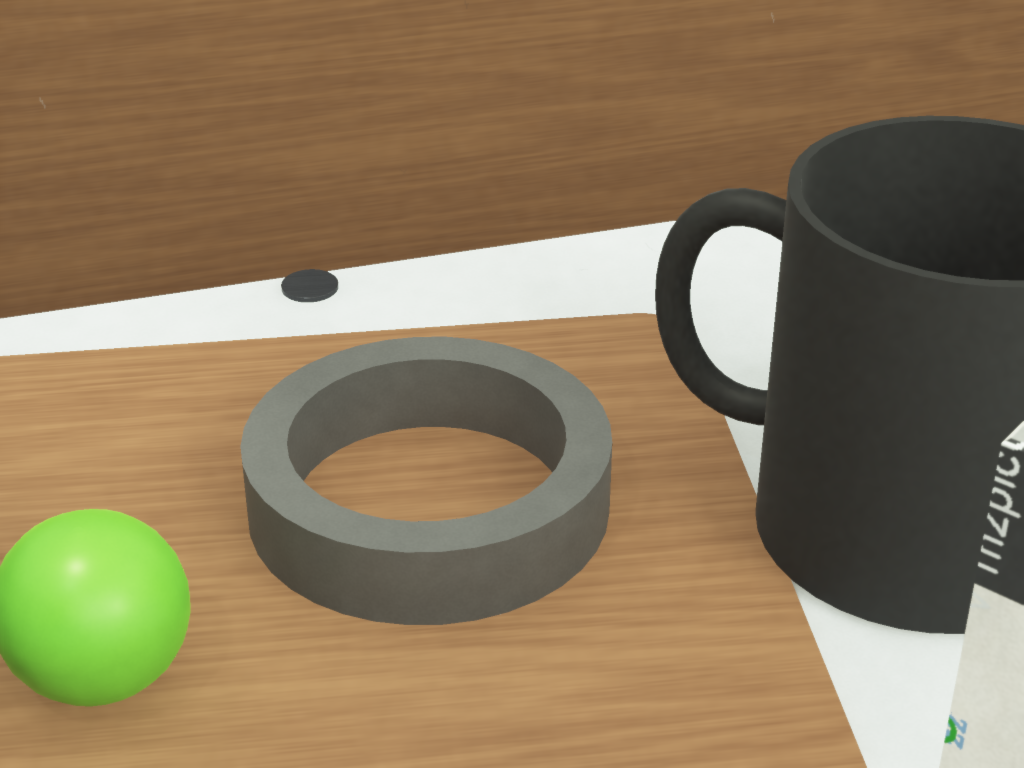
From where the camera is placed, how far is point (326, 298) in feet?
1.928

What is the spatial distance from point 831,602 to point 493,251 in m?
0.211

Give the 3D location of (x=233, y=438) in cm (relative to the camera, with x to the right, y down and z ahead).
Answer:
(-8.2, 1.6, 51.7)

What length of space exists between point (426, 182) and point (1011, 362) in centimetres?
57.8

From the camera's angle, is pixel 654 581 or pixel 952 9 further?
pixel 952 9

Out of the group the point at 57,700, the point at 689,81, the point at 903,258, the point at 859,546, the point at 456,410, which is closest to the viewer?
the point at 57,700

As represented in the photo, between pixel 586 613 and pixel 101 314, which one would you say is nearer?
pixel 586 613

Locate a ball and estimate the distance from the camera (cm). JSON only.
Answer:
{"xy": [91, 607], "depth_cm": 39.7}

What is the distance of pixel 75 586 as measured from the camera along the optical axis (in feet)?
1.302

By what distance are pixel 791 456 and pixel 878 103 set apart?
60.0 centimetres

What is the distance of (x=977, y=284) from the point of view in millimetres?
390

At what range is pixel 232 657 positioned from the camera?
0.439 meters

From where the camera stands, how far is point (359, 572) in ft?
1.451

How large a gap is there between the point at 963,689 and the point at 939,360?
153 mm

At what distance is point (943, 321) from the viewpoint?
39.7cm

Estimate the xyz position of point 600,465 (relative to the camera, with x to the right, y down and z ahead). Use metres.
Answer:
(0.024, 0.022, 0.466)

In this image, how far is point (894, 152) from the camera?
0.465m

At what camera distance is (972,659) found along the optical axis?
0.258 m
